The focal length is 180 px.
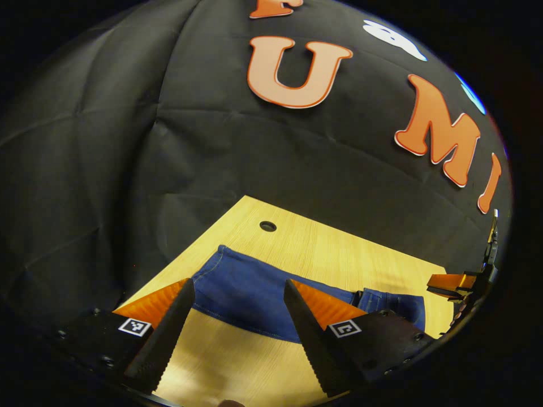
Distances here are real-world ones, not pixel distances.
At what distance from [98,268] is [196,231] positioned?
0.45 meters

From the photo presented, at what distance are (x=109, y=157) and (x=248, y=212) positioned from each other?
0.47m

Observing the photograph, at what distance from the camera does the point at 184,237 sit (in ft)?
2.32

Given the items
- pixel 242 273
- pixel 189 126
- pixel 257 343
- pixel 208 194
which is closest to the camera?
pixel 257 343

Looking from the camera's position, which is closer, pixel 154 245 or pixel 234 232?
pixel 234 232

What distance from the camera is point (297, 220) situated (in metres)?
0.66

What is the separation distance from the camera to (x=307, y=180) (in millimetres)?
588

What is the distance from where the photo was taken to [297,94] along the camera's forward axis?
0.41 meters

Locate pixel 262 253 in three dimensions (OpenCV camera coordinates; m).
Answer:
(-0.021, 0.146, 0.450)

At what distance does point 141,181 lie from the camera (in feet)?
1.62

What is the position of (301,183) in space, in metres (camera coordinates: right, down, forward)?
(0.101, -0.076, 0.601)

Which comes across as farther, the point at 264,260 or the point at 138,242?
the point at 138,242

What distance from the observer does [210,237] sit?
1.446ft

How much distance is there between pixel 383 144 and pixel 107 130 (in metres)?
0.72

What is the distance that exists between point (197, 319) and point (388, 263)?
688 millimetres

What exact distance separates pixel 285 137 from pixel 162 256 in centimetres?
79.7

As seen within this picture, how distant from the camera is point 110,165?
0.984ft

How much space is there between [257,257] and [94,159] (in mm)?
476

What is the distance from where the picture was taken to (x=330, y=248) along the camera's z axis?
0.57 metres

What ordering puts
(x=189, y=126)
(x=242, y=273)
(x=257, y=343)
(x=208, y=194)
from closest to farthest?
1. (x=257, y=343)
2. (x=242, y=273)
3. (x=189, y=126)
4. (x=208, y=194)

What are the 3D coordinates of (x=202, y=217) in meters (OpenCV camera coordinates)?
(-0.278, 0.064, 0.688)

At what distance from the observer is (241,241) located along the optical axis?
466 millimetres

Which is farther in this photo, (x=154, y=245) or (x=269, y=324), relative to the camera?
(x=154, y=245)
